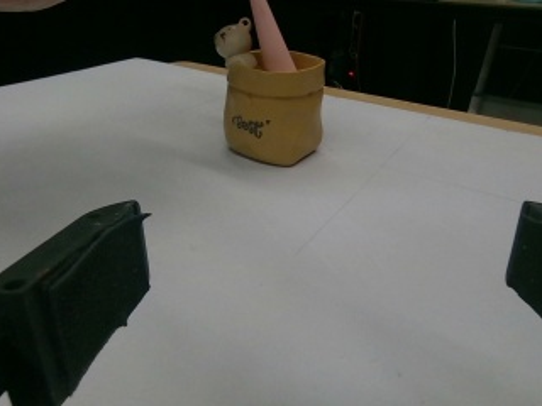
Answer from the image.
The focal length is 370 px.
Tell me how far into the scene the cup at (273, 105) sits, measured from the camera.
About 10.7 inches.
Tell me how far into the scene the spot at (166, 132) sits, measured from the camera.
About 14.3 inches.
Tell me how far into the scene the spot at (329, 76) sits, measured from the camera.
About 74.5 inches.
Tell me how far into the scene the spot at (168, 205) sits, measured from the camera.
About 10.0 inches.
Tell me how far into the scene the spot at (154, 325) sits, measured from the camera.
About 6.7 inches.
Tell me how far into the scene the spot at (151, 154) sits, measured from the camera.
About 12.7 inches.
